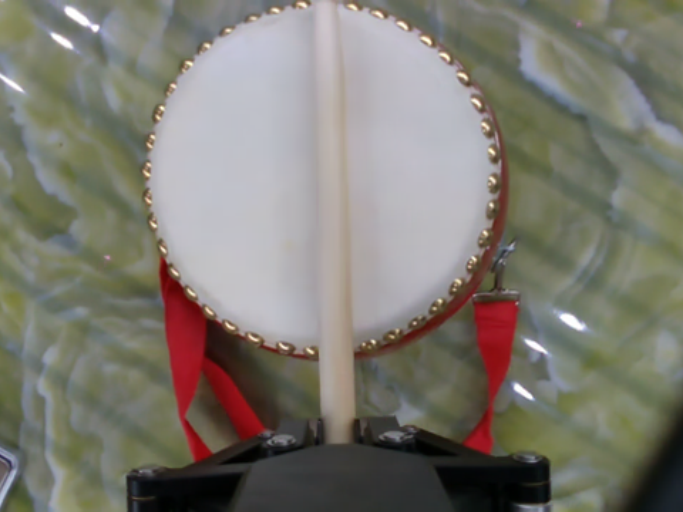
1. From this vantage point, how far off is the surface at [670, 90]? Roughly is fine.
38 cm
2. Please report the distance between the lens and the surface at [443, 211]. Roughly is fine.
28 cm
3. Distance of the surface at [387, 339] from the lens? Roughly is fine.
29 cm
4. What distance separates the surface at [678, 408] from the camera? Roughly is fine.
38 cm
5. Can you estimate how far the surface at [670, 90] is from the surface at [170, 185]? Roughly is fine.
29 cm
6. In three-dimensional space, how far apart are the surface at [443, 211] and the surface at [678, 408]? Roughly is fine.
21 cm
7. Which sits further from the lens, the surface at [170, 185] or the surface at [446, 364]?
the surface at [446, 364]
8. Give me the direct distance from the surface at [446, 364] to the surface at [387, 339]. Roughly is fine.
12 cm
